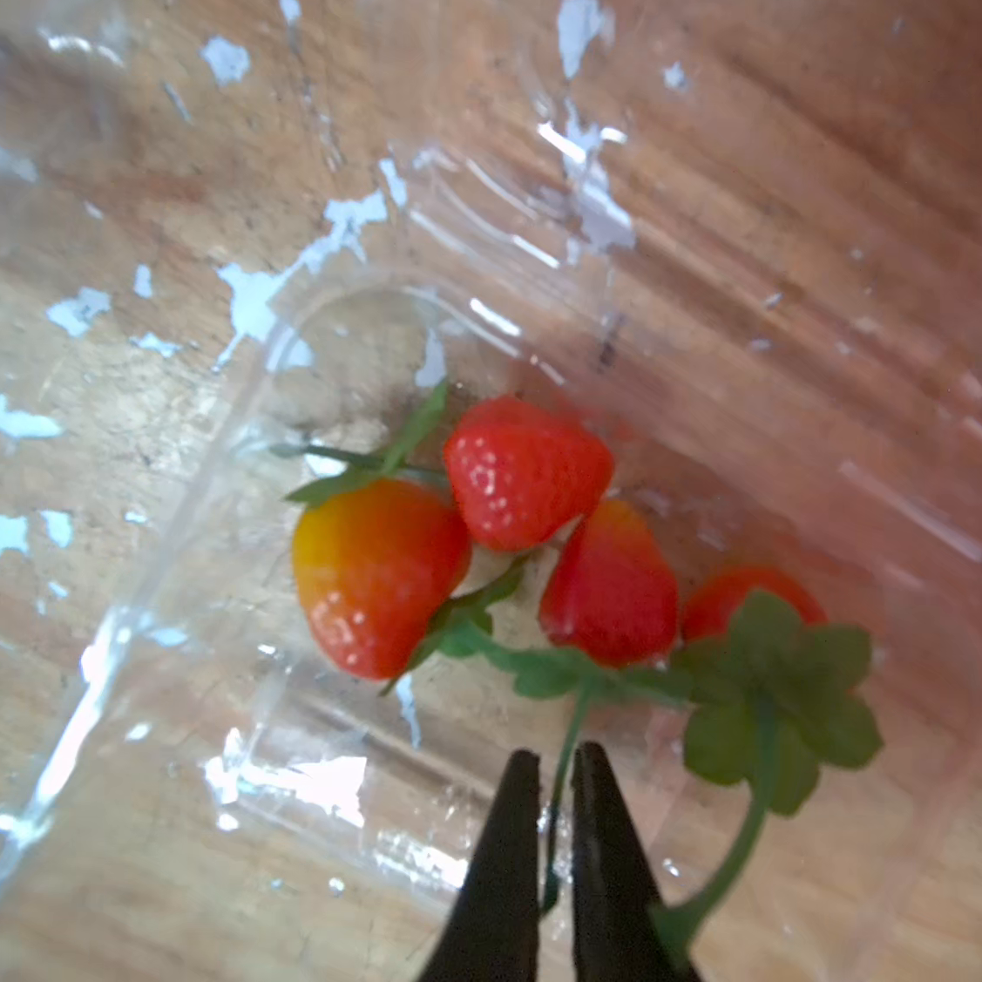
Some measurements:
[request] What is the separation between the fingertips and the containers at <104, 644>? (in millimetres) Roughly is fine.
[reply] approximately 87mm
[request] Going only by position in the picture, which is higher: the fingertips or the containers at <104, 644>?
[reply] the containers at <104, 644>
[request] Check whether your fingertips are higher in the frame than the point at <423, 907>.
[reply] yes
